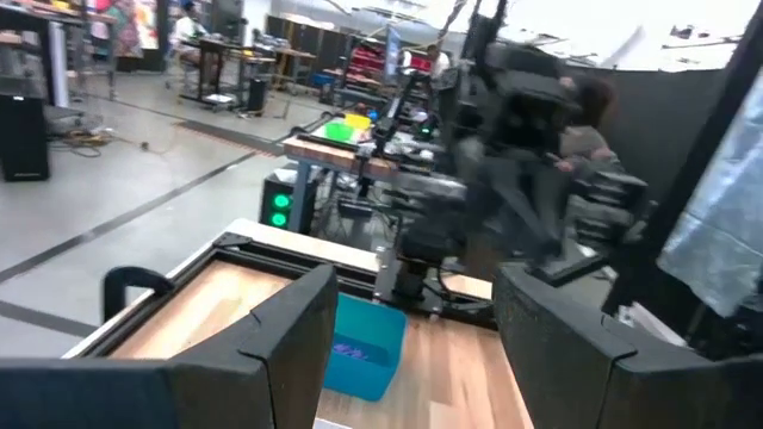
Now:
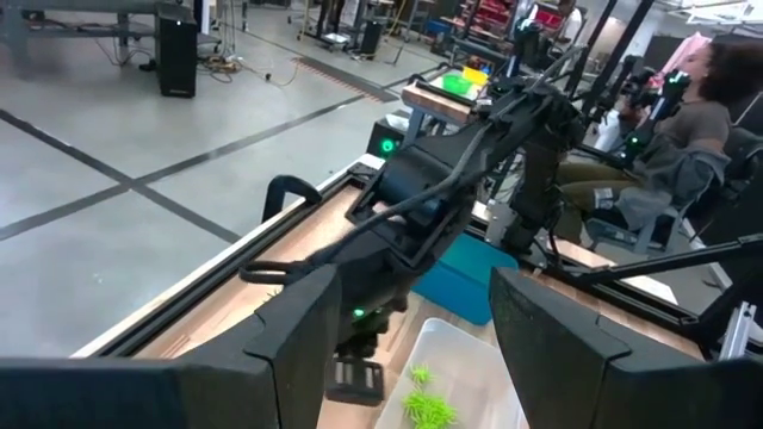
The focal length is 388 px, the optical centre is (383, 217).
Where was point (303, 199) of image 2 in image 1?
[150, 291]
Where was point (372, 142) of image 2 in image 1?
[265, 199]
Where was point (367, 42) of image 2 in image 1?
[253, 99]
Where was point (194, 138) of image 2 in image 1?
[53, 225]
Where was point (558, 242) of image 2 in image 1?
[449, 280]
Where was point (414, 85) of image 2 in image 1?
[295, 137]
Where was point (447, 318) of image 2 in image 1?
[334, 406]
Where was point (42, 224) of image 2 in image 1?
out of view
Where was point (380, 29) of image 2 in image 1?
[264, 85]
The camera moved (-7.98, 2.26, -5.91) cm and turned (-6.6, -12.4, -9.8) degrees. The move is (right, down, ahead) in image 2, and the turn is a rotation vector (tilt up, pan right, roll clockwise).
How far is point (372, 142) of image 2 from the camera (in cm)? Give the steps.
Same point in image 1: (265, 199)
Lens distortion: small
Without the rotation = (265, 199) rotated by (6.6, 12.4, 9.8) degrees = (359, 143)
Parallax in x = 359 − 372 = -13 px
Pixels from centre = 359 − 383 = -24 px
Depth = (focal length × move right − pixels from centre × move ahead) ÷ parallax = (388 × (-7.98) − (-24) × (-5.91)) ÷ (-13) = (-3096.24 − 141.84) ÷ (-13) = -3238.08 ÷ (-13) = 249.1 cm
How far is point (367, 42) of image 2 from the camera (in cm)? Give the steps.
Same point in image 1: (253, 99)
Lens distortion: small
Without the rotation = (253, 99) rotated by (6.6, 12.4, 9.8) degrees = (363, 41)
Parallax in x = 363 − 367 = -4 px, too small to triangulate
Depth ≈ 574.9 cm
